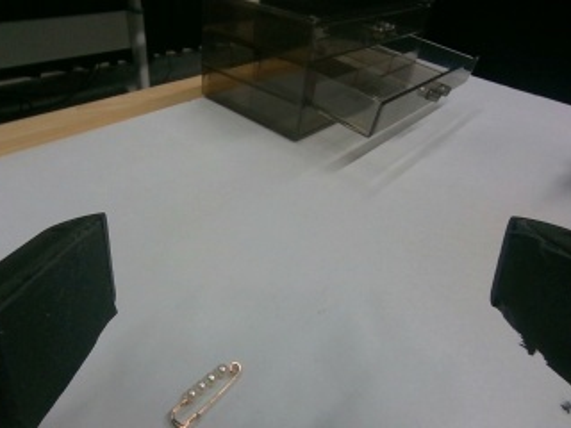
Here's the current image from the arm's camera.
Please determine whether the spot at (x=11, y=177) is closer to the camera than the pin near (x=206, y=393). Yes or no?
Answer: no
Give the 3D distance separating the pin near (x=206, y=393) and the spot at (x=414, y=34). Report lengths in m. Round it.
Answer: 0.44 m
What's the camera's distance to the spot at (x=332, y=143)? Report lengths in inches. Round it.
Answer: 15 in
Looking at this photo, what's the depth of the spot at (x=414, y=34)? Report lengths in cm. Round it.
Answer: 45 cm
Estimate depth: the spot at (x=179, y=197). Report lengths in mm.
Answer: 273 mm
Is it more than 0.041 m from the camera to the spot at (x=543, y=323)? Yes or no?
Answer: yes
